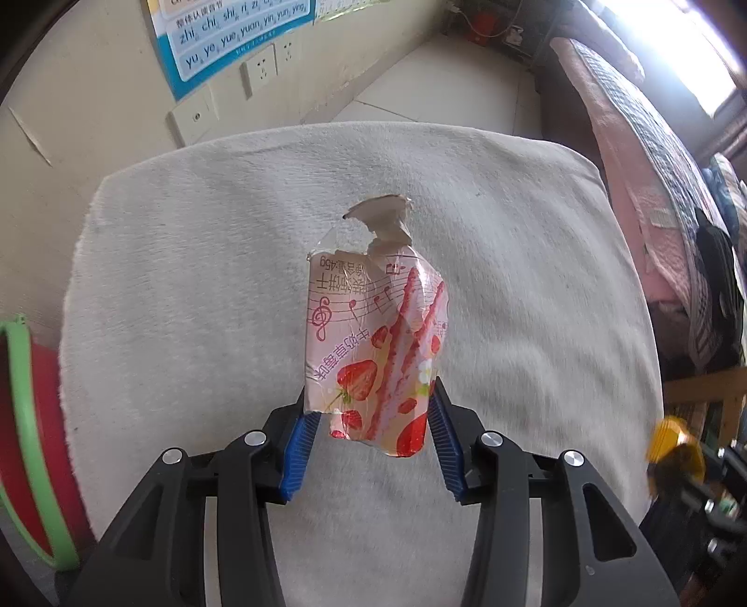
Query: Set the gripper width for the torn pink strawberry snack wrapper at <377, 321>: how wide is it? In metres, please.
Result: 0.052 metres
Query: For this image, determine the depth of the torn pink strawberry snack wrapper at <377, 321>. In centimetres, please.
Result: 9.9 centimetres
